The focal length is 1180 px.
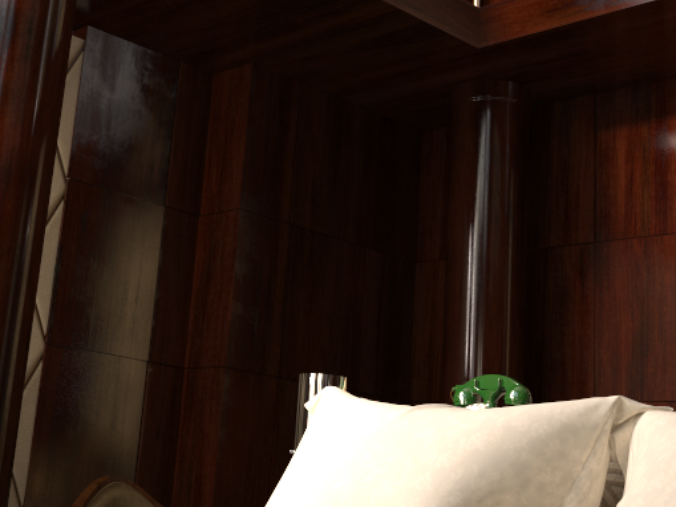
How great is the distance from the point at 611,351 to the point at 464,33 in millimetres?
1301

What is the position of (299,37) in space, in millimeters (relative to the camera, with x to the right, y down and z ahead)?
(-144, -812, 4396)

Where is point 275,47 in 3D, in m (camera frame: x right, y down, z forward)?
(-0.24, -0.80, 4.50)

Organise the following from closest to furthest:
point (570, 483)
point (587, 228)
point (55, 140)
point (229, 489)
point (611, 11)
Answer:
point (570, 483)
point (55, 140)
point (611, 11)
point (229, 489)
point (587, 228)

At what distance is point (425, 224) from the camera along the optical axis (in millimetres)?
5285

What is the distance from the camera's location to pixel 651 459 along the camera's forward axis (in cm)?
126

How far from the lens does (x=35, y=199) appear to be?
3062mm

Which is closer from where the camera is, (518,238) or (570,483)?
(570,483)

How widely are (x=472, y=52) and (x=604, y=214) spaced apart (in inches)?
32.6

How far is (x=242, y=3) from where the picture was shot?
4.11 m

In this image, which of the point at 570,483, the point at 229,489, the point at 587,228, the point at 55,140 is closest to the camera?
the point at 570,483

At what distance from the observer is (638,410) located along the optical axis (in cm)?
143

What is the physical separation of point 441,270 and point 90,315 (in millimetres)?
1624

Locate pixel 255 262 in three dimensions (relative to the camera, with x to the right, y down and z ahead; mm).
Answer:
(-320, 33, 4571)

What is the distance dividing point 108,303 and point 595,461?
10.3 ft

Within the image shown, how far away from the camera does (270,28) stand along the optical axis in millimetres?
4323

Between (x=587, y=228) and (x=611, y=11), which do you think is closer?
(x=611, y=11)

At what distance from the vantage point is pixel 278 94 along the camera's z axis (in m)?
4.76

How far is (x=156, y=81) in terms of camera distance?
4.60m

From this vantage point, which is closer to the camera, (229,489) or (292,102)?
(229,489)

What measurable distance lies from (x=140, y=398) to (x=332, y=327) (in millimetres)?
878

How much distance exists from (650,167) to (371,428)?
10.8 feet

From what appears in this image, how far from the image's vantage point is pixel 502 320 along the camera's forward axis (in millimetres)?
4538
